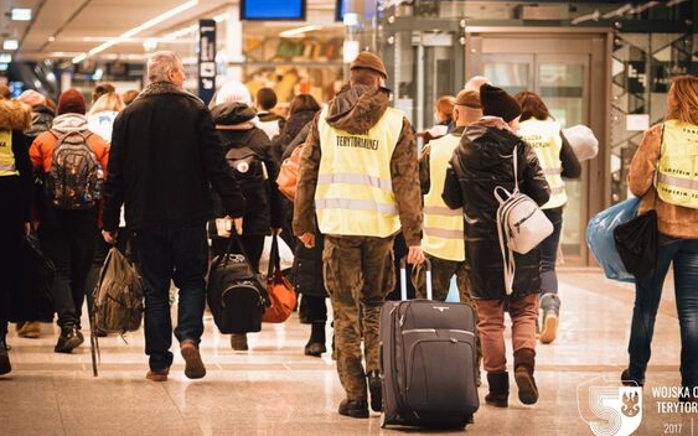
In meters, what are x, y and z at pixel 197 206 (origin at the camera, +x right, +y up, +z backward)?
(-0.87, 0.07, -8.60)

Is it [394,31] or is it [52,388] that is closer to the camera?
[52,388]

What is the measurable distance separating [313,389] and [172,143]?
5.36ft

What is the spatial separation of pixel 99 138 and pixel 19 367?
6.14 ft

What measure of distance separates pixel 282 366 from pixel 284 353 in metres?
0.60

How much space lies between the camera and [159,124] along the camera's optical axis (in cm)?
861

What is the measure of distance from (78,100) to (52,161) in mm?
652

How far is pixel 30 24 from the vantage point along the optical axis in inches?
1451

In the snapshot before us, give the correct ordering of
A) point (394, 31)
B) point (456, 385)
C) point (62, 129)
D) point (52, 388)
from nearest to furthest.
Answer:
1. point (456, 385)
2. point (52, 388)
3. point (62, 129)
4. point (394, 31)

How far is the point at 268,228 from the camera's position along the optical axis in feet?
32.8

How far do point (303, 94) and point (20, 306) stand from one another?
329 centimetres

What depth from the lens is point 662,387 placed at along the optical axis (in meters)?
8.70

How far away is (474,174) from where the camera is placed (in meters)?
7.83

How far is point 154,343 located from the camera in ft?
28.7

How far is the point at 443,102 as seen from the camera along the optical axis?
1073 centimetres

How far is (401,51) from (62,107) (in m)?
6.30

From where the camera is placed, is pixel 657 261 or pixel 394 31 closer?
pixel 657 261

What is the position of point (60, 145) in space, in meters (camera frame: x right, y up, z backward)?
(-1.95, 0.49, -10.09)

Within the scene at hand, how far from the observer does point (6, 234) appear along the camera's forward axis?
881cm

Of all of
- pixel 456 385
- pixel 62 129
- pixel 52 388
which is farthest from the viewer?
pixel 62 129

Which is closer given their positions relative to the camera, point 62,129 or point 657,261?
point 657,261

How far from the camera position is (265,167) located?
1004cm

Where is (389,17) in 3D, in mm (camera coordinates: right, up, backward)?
(445, 2180, -16218)
